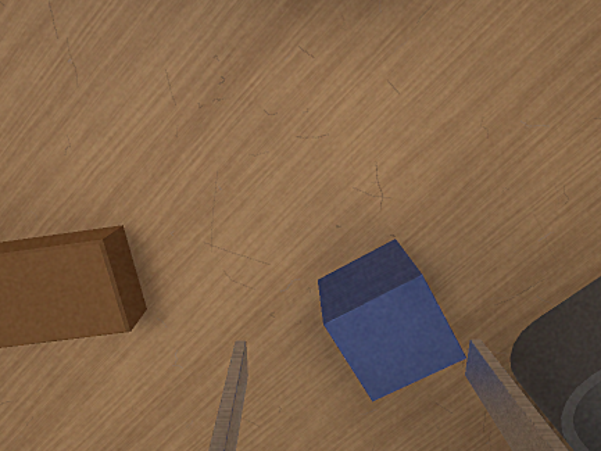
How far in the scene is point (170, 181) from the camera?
6.19 inches

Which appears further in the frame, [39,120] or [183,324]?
[183,324]

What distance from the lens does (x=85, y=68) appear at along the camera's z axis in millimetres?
145

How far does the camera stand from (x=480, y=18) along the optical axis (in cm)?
14.2

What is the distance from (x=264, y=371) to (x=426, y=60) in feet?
0.484

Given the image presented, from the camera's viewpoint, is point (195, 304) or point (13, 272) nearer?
point (13, 272)

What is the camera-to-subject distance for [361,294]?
0.139 m

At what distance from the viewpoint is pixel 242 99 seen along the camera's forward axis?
0.488 ft

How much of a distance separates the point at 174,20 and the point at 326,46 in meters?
0.055

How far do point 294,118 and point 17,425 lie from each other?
0.654ft

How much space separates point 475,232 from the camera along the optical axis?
16.5cm

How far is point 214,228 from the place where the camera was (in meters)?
0.163

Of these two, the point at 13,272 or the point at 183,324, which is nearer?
the point at 13,272

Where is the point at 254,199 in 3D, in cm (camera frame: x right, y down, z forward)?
(-1.9, -1.1, 16.0)

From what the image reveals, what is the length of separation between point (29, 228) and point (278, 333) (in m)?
0.114

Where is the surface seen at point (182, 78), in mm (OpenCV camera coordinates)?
(-44, -54, 146)

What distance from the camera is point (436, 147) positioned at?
0.155 meters
